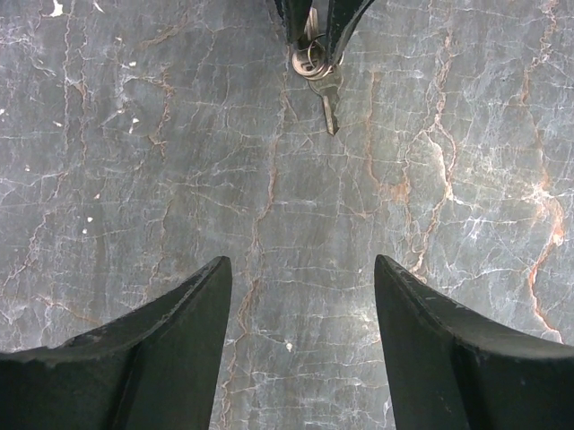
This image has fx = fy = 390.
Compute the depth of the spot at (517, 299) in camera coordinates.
21.0 cm from the camera.

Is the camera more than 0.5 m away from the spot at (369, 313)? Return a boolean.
false

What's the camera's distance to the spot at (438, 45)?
Roughly 20.9 cm.

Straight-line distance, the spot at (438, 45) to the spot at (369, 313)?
It comes to 15.4 cm.

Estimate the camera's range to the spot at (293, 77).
It's roughly 21.4 cm from the lens.

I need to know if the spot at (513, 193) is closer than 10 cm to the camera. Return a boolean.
false

